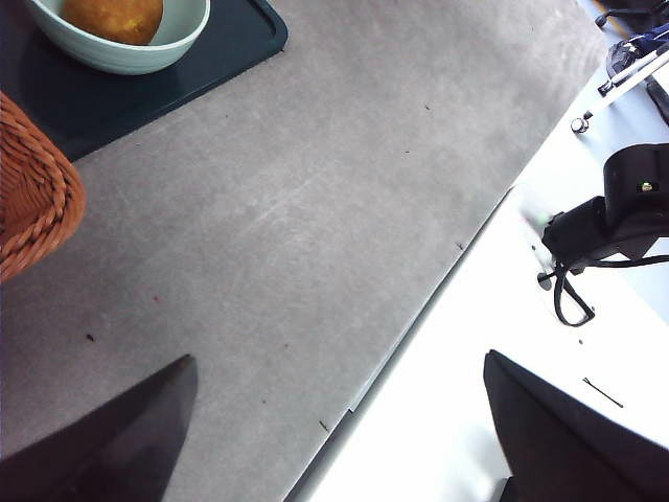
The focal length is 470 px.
Operator: Let me know the depth of the fruit at (113, 17). No need to be exact. Say it as you would aloud.
Robot: thirty-one centimetres
Operator: depth of the spot at pixel (238, 108)
No need to be exact. Say it as you would aloud.
Robot: thirty-nine centimetres
Operator: Camera distance of the spot at pixel (252, 145)? No need to be exact. Say it as you would aloud.
Robot: thirty-eight centimetres
